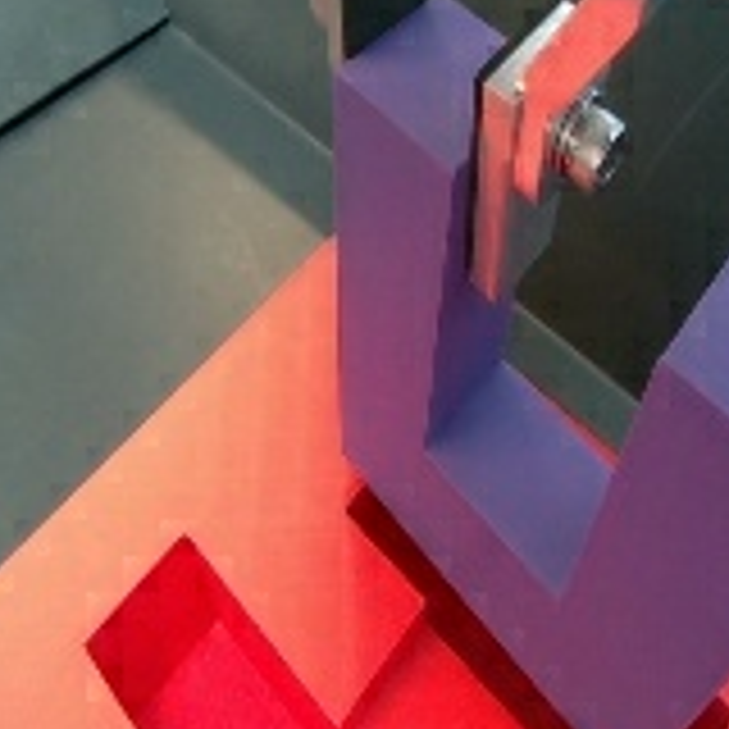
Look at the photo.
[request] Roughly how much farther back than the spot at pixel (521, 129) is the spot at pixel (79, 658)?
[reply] 7.8 centimeters.
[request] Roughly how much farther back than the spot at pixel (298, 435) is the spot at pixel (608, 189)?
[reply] 4.5 centimeters.
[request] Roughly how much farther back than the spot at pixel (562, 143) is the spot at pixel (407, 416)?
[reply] 6.1 centimeters.
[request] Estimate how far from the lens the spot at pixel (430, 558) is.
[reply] 19.1 centimeters.
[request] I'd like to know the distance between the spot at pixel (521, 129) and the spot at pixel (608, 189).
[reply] 16.7 centimeters.
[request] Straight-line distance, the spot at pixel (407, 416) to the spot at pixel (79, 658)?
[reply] 9.9 centimeters.
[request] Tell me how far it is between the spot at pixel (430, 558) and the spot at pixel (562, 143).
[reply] 10.5 centimeters.
